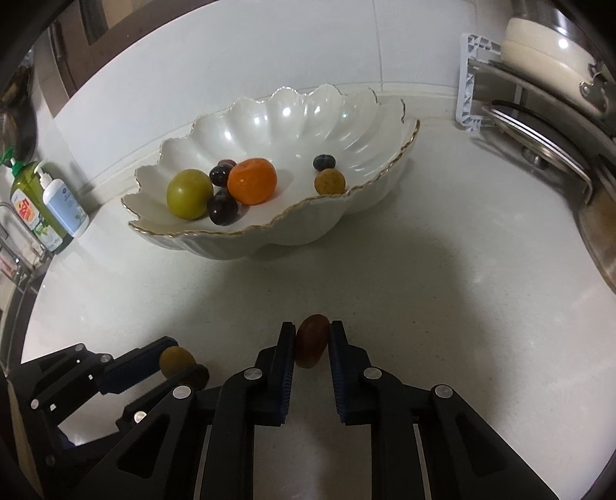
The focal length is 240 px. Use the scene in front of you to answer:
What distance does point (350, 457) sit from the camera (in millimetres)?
96

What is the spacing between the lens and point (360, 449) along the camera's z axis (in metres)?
0.098

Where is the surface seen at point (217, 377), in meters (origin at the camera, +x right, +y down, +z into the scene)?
(-0.061, 0.074, 0.134)

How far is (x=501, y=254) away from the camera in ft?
0.493

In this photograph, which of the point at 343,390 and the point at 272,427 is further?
the point at 272,427

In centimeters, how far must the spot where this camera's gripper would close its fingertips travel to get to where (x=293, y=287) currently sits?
4.4

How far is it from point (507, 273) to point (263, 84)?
1.227ft

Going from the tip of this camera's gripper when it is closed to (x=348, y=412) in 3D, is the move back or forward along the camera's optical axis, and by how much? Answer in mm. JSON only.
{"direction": "back", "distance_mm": 62}

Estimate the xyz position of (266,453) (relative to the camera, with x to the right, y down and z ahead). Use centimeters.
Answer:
(-2.5, 10.8, 10.3)

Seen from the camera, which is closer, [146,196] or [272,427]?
[272,427]

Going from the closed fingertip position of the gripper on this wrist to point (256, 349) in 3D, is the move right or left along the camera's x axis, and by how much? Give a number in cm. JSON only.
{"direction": "left", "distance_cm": 3.6}

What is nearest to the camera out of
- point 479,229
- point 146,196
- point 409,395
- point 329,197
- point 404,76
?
point 409,395

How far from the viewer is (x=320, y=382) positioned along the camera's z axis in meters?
0.126

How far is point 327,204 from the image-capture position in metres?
0.114

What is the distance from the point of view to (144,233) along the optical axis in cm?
12.5

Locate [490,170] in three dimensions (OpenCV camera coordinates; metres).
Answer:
(0.222, -0.117, 0.215)

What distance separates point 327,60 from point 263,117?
12.9cm

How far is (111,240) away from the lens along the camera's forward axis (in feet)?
0.848

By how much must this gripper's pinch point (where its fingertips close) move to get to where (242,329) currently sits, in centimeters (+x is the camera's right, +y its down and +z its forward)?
(-4.8, 0.8, 2.3)

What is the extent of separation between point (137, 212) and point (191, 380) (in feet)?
0.478

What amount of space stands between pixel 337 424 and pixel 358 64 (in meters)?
0.411

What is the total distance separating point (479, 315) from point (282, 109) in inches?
12.85

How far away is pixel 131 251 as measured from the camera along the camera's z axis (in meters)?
0.229

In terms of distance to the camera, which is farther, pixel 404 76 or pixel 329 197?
pixel 404 76

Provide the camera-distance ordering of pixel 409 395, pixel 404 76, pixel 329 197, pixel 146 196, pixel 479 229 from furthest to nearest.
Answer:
pixel 404 76 > pixel 146 196 > pixel 479 229 > pixel 329 197 > pixel 409 395

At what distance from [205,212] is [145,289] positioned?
0.097m

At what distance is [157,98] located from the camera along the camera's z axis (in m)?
0.243
